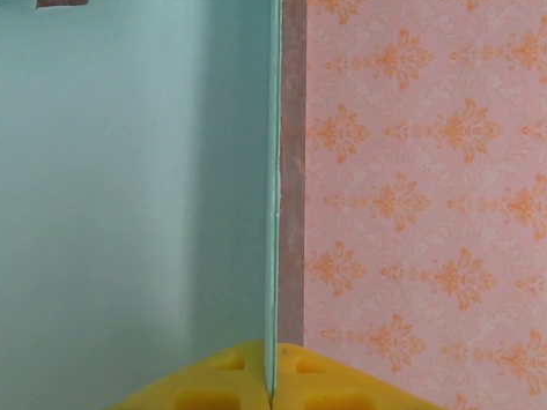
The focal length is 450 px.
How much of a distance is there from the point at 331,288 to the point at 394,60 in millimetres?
243

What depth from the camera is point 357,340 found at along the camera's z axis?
0.475 m

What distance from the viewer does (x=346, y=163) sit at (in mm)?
471

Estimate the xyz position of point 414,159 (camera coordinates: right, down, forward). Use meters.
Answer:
(0.140, -0.045, 0.445)

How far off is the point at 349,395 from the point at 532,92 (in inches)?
16.56

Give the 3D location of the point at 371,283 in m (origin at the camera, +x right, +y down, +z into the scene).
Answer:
(0.101, 0.081, 0.467)

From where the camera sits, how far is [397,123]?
0.450 meters

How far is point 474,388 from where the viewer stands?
0.434 metres

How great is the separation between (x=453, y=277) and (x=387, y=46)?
238mm

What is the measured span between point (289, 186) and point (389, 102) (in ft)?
0.435

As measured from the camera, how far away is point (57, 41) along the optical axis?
134mm

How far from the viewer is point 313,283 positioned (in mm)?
490

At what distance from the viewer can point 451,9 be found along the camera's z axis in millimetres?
426

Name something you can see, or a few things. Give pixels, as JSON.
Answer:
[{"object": "paper box", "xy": [109, 211]}]

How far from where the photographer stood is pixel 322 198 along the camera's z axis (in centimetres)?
48.3

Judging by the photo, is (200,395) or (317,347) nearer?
(200,395)

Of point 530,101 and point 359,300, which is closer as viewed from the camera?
point 530,101

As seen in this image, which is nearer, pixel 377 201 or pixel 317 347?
pixel 377 201
